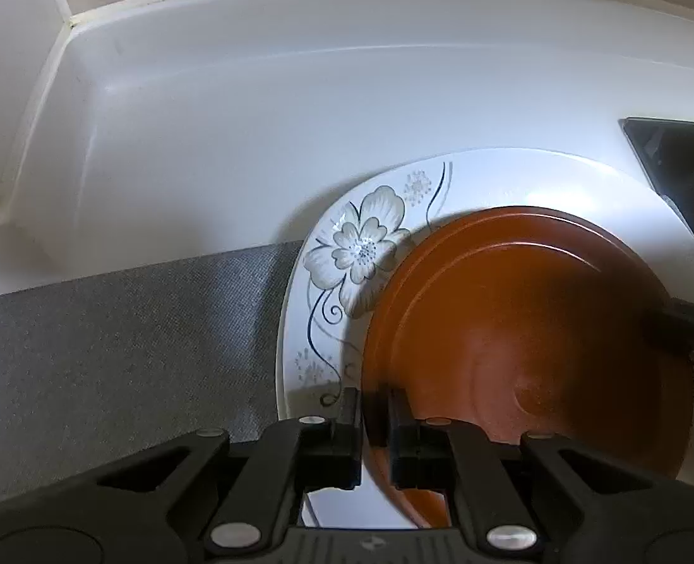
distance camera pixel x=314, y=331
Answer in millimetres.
173

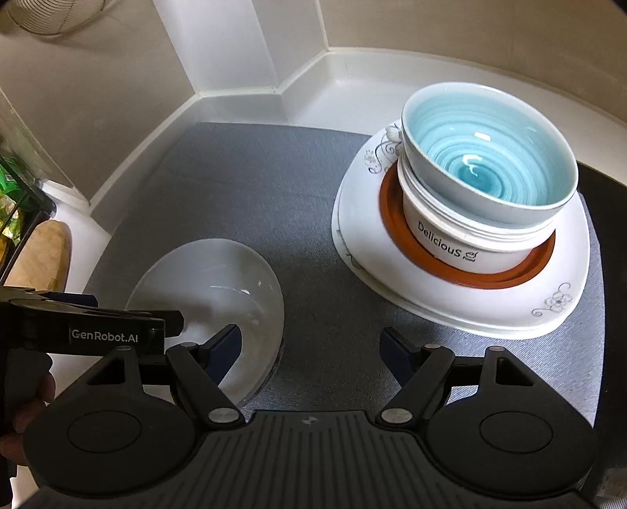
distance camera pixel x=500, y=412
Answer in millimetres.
51

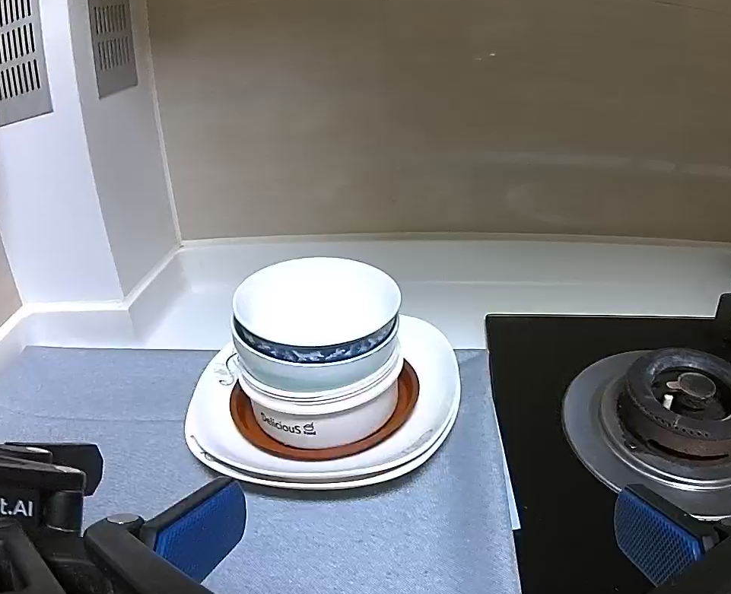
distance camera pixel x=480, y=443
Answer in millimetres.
410

